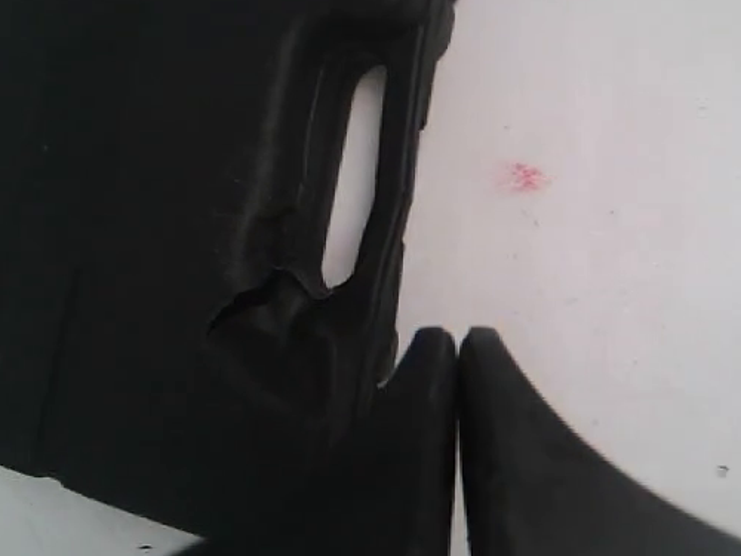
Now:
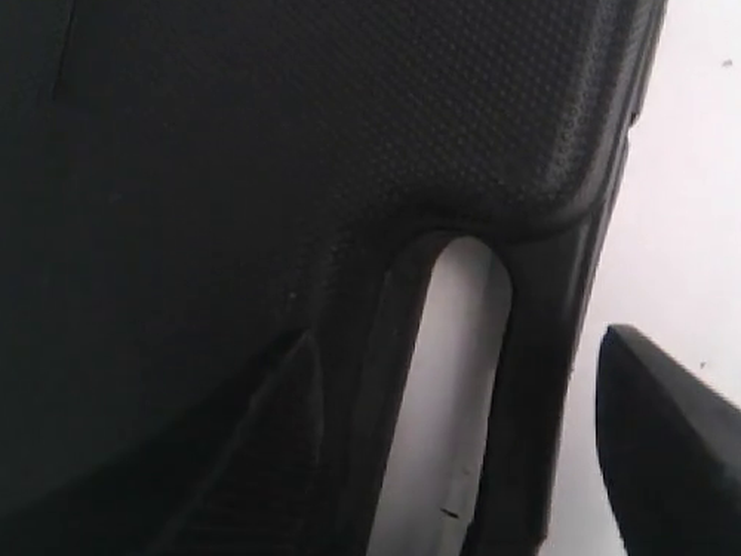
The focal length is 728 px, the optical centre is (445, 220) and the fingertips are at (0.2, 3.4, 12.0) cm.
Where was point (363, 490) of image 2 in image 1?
[316, 205]
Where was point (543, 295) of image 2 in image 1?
[402, 65]
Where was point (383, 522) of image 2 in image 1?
[329, 249]
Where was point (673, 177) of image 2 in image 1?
[488, 30]
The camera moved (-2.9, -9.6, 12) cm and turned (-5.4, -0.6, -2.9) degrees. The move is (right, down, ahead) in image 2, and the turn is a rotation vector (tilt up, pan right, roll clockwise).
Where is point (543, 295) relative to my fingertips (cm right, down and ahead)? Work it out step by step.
Match in image 1: (402, 65)
Lens distortion: small
With the camera's turn undone = (402, 65) rotated by (5.4, 0.6, 2.9) degrees = (419, -10)
Disparity in y = -10 − 295 = -305 px
Pixels from centre = -10 − 220 = -230 px
Depth = (focal length × move down − pixels from centre × move ahead) / disparity = (728 × (-9.6) − (-230) × 12) / (-305) = (-6988.8 − (-2760)) / (-305) = -4228.8 / (-305) = 13.9 cm
Right of the camera = (x − centre x) × depth / focal length = (543 − 445) × 13.9 / 728 = 1.9 cm
Down from the camera = (y − centre y) × depth / focal length = (295 − 220) × 13.9 / 728 = 1.4 cm
From the fingertips = (right, down, depth) − fingertips = (1.9, 1.4, 13.9) − (0.2, 3.4, 12.0) = (1.7, -2.0, 1.9) cm
Between the fingers? no
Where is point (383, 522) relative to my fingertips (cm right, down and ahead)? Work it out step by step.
Match in image 1: (329, 249)
Lens distortion: small
With the camera's turn undone = (329, 249) rotated by (5.4, 0.6, 2.9) degrees = (337, 175)
Disparity in y = 175 − 522 = -347 px
Pixels from centre = 175 − 220 = -45 px
Depth = (focal length × move down − pixels from centre × move ahead) / disparity = (728 × (-9.6) − (-45) × 12) / (-347) = (-6988.8 − (-540)) / (-347) = -6448.8 / (-347) = 18.6 cm
Right of the camera = (x − centre x) × depth / focal length = (383 − 445) × 18.6 / 728 = -1.6 cm
Down from the camera = (y − centre y) × depth / focal length = (522 − 220) × 18.6 / 728 = 7.7 cm
From the fingertips = (right, down, depth) − fingertips = (-1.6, 7.7, 18.6) − (0.2, 3.4, 12.0) = (-1.8, 4.3, 6.6) cm
Between the fingers? no
